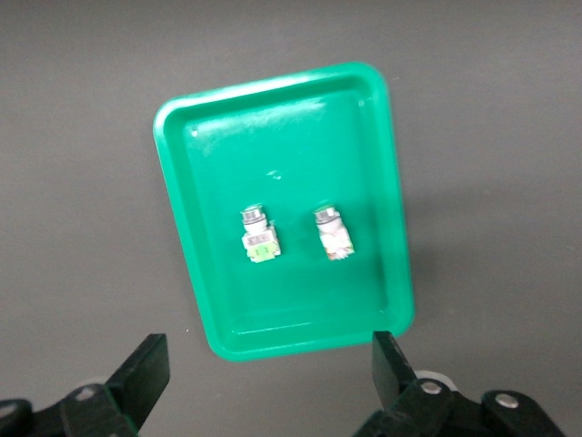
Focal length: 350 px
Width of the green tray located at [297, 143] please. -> Just about 0.263 metres.
